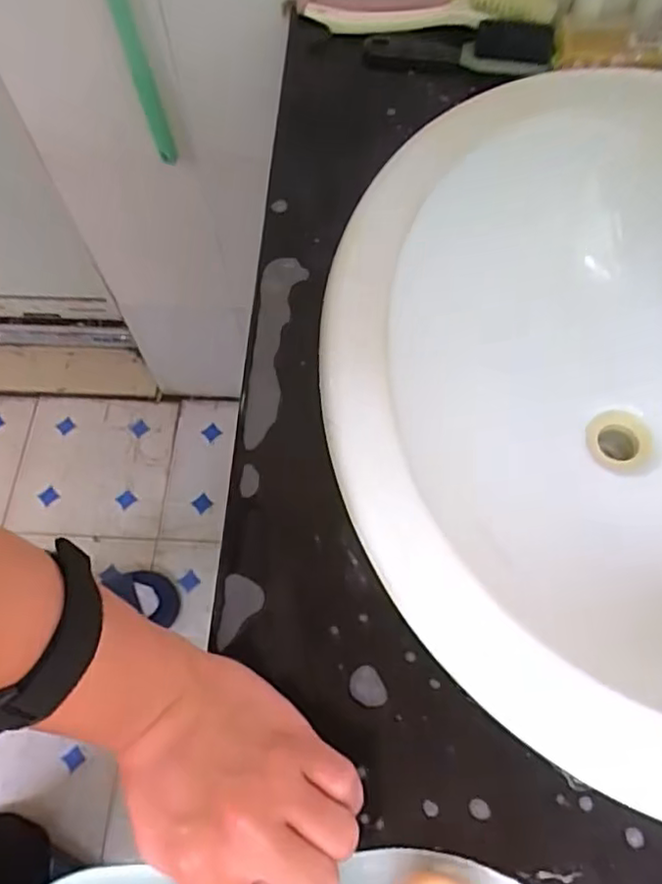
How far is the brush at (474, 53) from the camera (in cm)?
52.9
